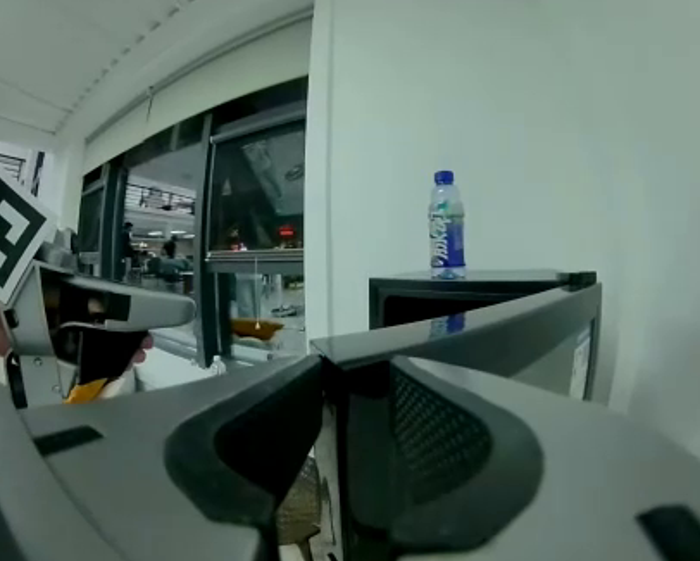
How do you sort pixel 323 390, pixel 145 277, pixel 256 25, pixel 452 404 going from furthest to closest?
pixel 145 277 > pixel 256 25 > pixel 323 390 > pixel 452 404

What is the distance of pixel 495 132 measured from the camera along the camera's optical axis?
0.679 m

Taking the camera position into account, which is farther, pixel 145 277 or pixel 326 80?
pixel 145 277

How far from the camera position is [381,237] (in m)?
0.861

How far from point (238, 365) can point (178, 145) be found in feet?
5.823

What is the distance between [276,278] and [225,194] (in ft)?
2.086

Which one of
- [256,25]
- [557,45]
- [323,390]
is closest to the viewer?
[323,390]

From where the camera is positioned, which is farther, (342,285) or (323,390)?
(342,285)

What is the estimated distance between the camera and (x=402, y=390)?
107 mm

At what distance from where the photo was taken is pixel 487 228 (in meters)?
0.730

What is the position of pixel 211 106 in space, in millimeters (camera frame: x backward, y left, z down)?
(-1380, 958, -1129)

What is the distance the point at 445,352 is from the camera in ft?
0.417

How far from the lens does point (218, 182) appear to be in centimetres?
150.0

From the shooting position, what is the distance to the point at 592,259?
61.3cm

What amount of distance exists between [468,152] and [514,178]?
17.2 centimetres

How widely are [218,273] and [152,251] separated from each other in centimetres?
98.6

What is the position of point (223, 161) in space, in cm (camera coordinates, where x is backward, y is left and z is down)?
(-147.4, 83.6, -74.4)

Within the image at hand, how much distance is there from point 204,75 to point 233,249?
1351 millimetres

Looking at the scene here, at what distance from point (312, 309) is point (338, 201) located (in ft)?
1.356

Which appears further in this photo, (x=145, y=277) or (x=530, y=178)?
(x=145, y=277)

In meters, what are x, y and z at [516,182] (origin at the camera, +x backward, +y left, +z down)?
(-0.678, -0.520, -0.290)

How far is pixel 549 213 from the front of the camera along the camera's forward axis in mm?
651

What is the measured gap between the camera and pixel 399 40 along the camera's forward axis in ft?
2.465
